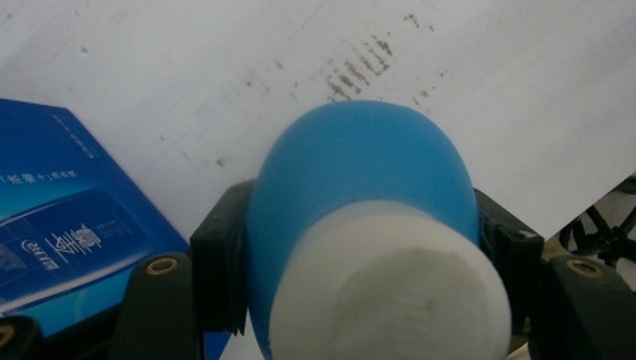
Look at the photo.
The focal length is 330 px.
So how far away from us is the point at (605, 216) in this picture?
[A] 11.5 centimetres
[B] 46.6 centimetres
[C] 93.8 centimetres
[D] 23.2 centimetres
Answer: C
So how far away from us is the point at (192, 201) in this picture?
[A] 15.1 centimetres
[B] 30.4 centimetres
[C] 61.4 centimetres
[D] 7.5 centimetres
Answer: B
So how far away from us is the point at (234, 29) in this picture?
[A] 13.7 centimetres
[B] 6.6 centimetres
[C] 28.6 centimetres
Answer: C
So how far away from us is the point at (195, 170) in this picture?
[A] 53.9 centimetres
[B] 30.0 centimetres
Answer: B
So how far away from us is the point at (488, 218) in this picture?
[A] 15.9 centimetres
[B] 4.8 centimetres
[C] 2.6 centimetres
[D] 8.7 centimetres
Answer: D
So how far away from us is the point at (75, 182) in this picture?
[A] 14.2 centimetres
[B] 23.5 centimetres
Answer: B
